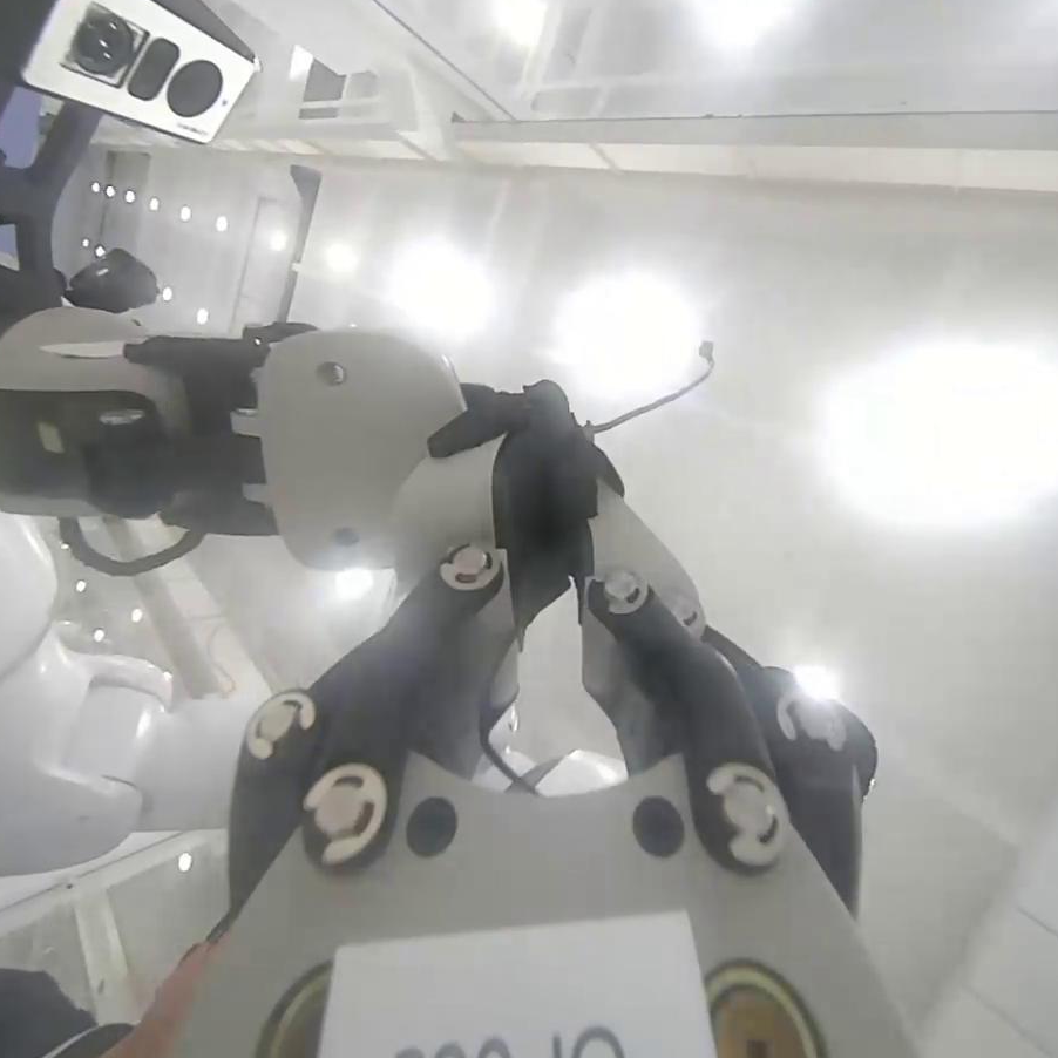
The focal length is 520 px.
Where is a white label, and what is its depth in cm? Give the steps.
Pixel: (578, 997)
Edge pixels: (330, 995), (704, 995)
Apparent span = 704 - 330 = 374 px
Real span ≈ 3.4 cm
Depth = focal length * real span / apparent span = 520 * 3.4 / 374 = 4.7 cm
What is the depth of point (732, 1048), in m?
0.046
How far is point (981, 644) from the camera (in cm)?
436.6
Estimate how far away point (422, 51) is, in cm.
483.3
